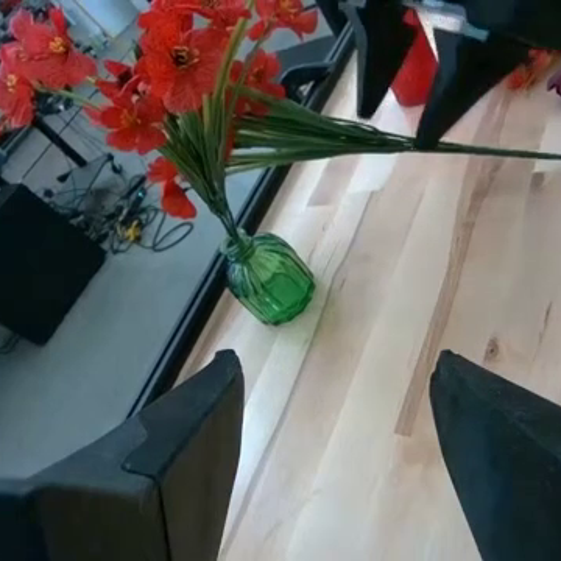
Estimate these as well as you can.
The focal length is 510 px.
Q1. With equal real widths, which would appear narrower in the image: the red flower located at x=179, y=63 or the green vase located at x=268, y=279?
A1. The green vase

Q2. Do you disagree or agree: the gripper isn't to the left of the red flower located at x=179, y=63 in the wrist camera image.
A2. Agree

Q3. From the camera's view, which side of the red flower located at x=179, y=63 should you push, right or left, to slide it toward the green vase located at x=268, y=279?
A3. Left

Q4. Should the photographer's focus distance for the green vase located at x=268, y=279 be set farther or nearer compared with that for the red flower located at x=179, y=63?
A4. Farther

